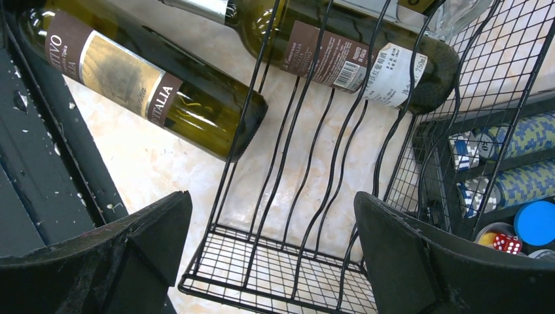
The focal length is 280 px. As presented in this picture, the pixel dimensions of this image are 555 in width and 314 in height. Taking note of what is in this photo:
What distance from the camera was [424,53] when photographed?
0.26 metres

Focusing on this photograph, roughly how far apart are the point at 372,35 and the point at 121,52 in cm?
20.8

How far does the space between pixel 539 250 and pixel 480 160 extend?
12.9 cm

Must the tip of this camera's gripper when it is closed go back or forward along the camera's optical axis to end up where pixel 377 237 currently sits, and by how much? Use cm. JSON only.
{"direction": "back", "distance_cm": 3.4}

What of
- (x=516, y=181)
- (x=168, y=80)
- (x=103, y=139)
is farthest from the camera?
(x=103, y=139)

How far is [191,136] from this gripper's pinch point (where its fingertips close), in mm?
127

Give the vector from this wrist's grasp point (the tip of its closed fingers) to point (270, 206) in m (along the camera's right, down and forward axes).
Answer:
(-0.005, 0.037, 0.197)

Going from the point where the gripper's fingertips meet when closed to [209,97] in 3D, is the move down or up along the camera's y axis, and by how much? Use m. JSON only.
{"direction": "up", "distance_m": 0.072}

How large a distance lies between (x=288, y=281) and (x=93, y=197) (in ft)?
0.86

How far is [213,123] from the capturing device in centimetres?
23.9

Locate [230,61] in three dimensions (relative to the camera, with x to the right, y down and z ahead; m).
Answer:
(-0.054, -0.112, 0.325)

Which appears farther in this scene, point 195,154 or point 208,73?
point 195,154

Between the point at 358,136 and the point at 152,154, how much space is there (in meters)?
0.25

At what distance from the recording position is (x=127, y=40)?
0.22 m

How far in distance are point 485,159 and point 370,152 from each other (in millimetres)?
116

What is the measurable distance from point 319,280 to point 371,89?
0.24m

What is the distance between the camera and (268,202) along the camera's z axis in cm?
33.7

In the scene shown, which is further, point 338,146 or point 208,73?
point 338,146

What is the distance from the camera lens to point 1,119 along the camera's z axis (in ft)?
1.04

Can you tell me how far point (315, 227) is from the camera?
0.35 meters

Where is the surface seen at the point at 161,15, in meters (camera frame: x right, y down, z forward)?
(-0.130, -0.161, 0.315)

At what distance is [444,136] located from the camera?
293 millimetres

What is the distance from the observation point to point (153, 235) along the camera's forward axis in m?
0.10

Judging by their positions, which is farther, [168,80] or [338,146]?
[338,146]

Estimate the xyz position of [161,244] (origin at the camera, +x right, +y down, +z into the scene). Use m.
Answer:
(-0.046, 0.034, 0.111)

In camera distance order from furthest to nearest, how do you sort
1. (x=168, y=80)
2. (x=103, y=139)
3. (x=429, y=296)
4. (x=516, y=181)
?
1. (x=103, y=139)
2. (x=516, y=181)
3. (x=168, y=80)
4. (x=429, y=296)

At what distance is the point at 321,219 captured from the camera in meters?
0.35
